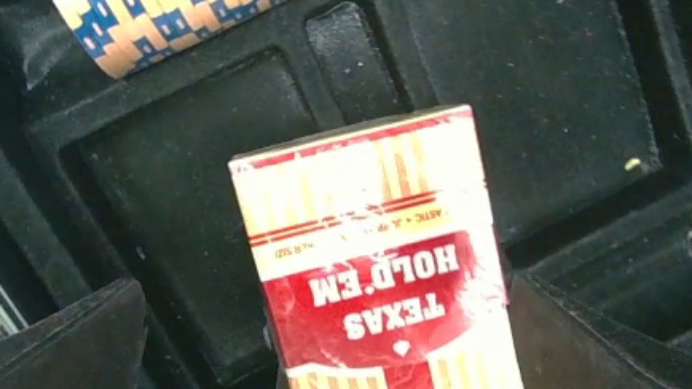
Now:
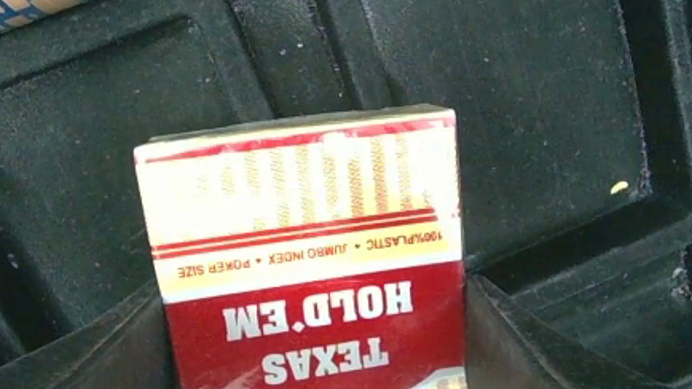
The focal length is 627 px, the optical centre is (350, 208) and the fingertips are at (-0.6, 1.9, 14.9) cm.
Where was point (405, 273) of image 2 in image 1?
[449, 238]
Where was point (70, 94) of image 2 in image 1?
[183, 115]
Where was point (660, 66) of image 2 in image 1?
[655, 58]
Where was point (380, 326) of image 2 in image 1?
[434, 283]
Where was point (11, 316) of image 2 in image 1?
[149, 297]
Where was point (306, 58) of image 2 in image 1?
[366, 73]
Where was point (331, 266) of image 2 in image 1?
[390, 239]
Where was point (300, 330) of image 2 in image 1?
[371, 293]
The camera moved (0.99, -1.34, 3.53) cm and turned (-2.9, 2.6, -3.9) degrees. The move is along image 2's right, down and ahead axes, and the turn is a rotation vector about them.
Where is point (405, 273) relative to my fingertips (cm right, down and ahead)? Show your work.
Match in image 1: (449, 238)
Lens distortion: small
Without the rotation = (449, 238) rotated by (2.9, -2.6, 3.9) degrees = (419, 212)
Parallax in y = 212 - 273 = -61 px
Pixels from centre = 212 - 208 = 4 px
Depth = (focal length * move down - pixels from centre * move ahead) / parallax = (627 * (-1.34) - 4 * 3.53) / (-61) = (-840.18 - 14.12) / (-61) = -854.3 / (-61) = 14.0 cm
Right of the camera = (x - centre x) * depth / focal length = (405 - 350) * 14.0 / 627 = 1.2 cm
Down from the camera = (y - centre y) * depth / focal length = (273 - 208) * 14.0 / 627 = 1.5 cm
Offset = (right, down, depth) - fingertips = (1.2, 1.5, 14.0) - (-0.6, 1.9, 14.9) = (1.8, -0.4, -0.9) cm
If I closed now, would that point be between the fingertips? yes
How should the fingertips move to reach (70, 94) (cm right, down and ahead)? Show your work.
Match in image 1: (183, 115)
Lens distortion: small
Without the rotation = (183, 115) rotated by (2.9, -2.6, 3.9) degrees = (158, 68)
Parallax in x = 158 - 70 = 88 px
Pixels from centre = 158 - 350 = -192 px
Depth = (focal length * move right - pixels from centre * move ahead) / parallax = (627 * 0.99 - (-192) * 3.53) / 88 = (620.73 - (-677.76)) / 88 = 1298.49 / 88 = 14.8 cm
Right of the camera = (x - centre x) * depth / focal length = (70 - 350) * 14.8 / 627 = -6.6 cm
Down from the camera = (y - centre y) * depth / focal length = (94 - 208) * 14.8 / 627 = -2.7 cm
Offset = (right, down, depth) - fingertips = (-6.6, -2.7, 14.8) - (-0.6, 1.9, 14.9) = (-6.0, -4.6, -0.1) cm
If I closed now, would that point be between the fingertips? no
